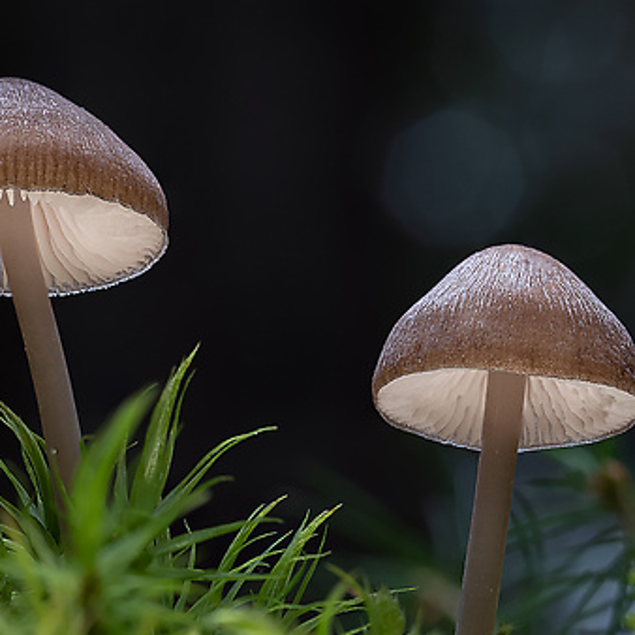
- Width of the pale mushroom stem seen at (40, 335) please. Give it in mm. No need to be exact. Leave out the unit.
= 3
